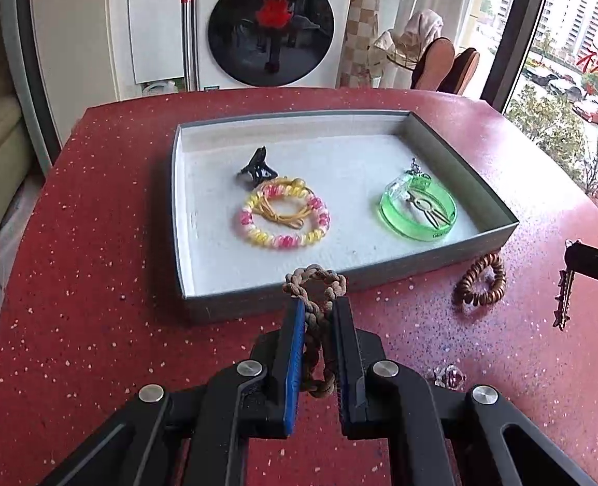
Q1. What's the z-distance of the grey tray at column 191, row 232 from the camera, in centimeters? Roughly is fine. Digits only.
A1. 26

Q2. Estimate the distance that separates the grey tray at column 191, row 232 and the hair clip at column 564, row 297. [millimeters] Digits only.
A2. 292

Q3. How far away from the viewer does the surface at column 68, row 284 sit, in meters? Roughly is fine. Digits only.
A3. 0.21

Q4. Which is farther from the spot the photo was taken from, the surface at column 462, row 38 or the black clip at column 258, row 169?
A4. surface at column 462, row 38

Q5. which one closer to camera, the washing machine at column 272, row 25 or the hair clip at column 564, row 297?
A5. hair clip

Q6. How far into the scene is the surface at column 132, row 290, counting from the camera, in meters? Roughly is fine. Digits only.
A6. 0.22

